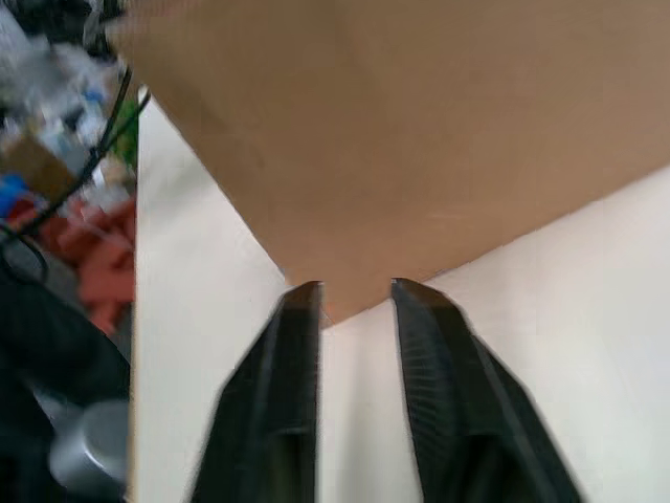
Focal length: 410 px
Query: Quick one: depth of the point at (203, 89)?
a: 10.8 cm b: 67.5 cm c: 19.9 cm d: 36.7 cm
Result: a
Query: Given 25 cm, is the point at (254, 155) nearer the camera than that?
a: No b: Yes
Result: b
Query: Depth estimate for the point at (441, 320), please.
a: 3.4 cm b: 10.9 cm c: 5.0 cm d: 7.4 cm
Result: d
